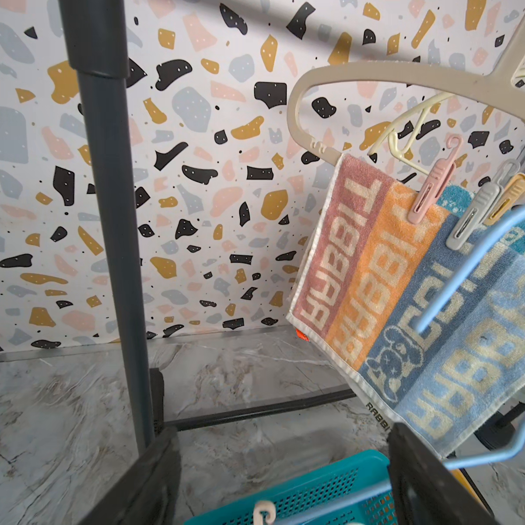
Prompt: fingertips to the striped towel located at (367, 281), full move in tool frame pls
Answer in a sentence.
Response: Move 0.096 metres to the right, 0.072 metres down and 0.232 metres forward.

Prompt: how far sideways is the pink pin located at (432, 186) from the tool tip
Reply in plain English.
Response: 0.134 metres to the right to line up with the pink pin located at (432, 186).

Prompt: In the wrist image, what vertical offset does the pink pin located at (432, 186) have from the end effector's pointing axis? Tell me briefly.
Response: Jog 0.034 metres up.

